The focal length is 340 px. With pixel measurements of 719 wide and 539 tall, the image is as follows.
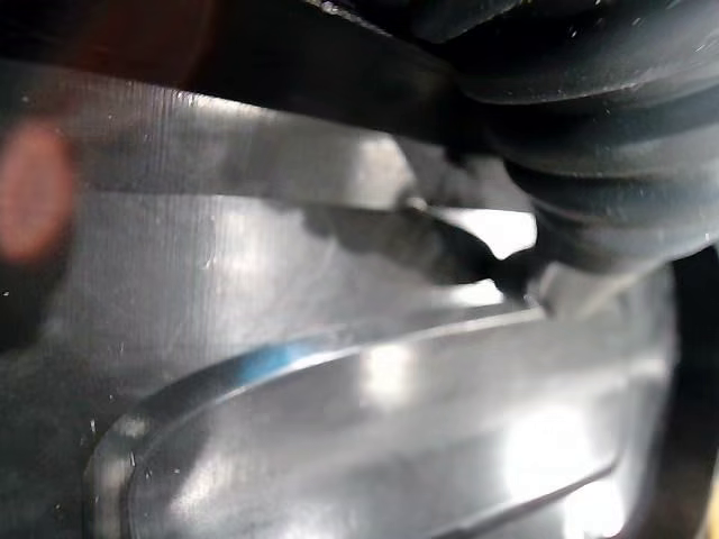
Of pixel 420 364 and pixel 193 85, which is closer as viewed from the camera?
pixel 193 85

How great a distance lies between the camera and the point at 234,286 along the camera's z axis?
7.8cm

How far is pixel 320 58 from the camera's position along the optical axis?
6.9 centimetres

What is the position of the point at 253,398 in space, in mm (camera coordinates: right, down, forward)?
(-28, 28, 81)

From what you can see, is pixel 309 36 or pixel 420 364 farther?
pixel 420 364

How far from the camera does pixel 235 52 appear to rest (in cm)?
6.6

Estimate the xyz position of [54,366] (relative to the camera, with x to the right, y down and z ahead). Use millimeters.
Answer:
(-59, 16, 63)

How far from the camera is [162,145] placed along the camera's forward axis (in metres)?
0.068

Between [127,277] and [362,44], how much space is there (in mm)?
66

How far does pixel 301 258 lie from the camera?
0.285 ft

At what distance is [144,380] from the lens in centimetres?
7.1

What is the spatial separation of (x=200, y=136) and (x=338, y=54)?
0.108 feet

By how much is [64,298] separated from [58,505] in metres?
0.039

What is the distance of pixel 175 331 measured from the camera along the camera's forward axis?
73mm

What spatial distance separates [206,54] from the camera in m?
0.065

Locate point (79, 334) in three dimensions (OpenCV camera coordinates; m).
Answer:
(-0.055, 0.010, 0.064)

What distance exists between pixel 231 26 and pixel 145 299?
5.5cm

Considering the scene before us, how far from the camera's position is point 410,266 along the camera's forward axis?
0.342ft

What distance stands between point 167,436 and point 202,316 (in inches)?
1.02

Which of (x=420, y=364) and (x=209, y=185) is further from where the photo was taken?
(x=420, y=364)
